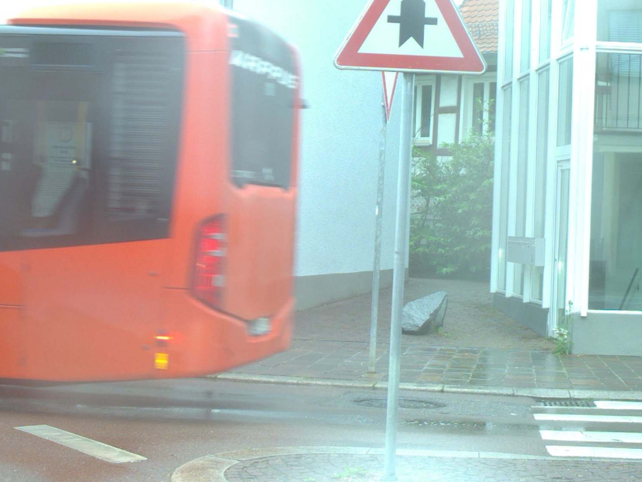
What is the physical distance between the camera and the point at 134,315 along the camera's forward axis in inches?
407

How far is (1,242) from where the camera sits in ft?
41.9

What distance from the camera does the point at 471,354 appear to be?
643 inches

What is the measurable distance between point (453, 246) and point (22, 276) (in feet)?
54.9

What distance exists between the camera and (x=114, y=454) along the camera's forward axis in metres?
9.69

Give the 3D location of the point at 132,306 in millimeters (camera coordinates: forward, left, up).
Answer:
(10327, 1332, -458)

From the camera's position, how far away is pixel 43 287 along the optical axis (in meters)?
10.5

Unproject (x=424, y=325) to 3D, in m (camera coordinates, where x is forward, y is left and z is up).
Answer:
(17.49, -1.24, -1.01)

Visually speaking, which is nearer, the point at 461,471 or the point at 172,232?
the point at 461,471

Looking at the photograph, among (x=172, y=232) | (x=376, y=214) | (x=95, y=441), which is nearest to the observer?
(x=95, y=441)

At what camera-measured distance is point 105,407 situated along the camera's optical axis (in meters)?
10.7

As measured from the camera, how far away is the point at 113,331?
1038cm

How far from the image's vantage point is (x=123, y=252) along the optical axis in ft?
33.9

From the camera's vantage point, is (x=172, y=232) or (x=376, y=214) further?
(x=376, y=214)

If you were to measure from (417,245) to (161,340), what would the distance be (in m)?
14.5

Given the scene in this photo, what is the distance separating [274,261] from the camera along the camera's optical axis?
1037 centimetres

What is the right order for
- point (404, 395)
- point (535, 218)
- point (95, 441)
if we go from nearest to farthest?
point (95, 441) → point (404, 395) → point (535, 218)

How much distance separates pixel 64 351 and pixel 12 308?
1.63 feet

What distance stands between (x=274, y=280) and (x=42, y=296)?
1665 millimetres

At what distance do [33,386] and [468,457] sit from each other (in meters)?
3.32

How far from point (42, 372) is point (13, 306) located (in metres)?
0.52

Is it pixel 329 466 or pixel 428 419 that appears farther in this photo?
pixel 428 419

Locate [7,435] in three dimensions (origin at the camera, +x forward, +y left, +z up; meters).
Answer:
(10.12, 2.16, -1.34)
